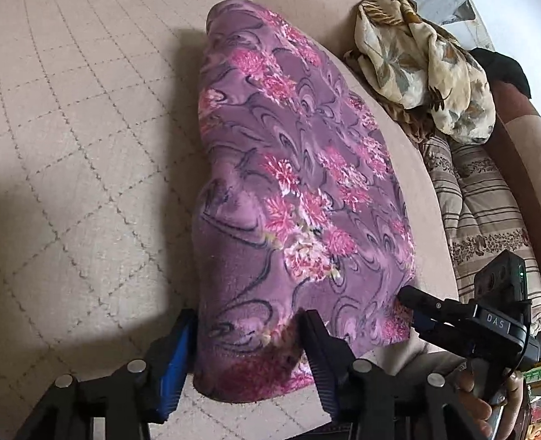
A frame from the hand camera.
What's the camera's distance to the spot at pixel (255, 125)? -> 12.6 cm
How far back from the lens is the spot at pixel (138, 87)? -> 14.0 cm
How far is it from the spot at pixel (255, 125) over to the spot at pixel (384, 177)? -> 16.1 cm
